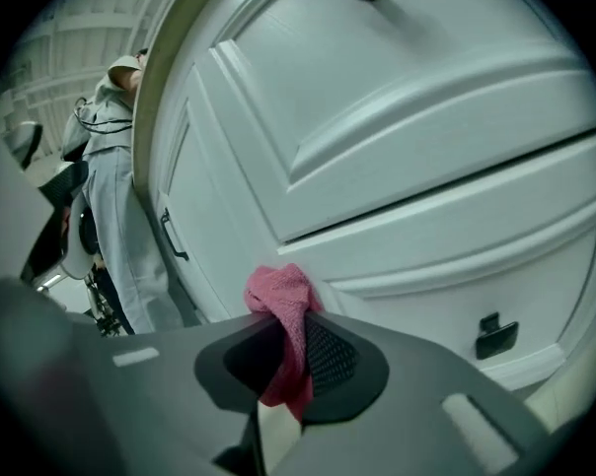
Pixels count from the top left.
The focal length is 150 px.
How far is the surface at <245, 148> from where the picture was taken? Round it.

4 inches

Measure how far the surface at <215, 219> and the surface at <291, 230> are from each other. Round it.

4 inches

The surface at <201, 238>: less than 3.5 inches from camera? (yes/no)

no

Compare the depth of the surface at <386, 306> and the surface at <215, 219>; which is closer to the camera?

the surface at <386, 306>

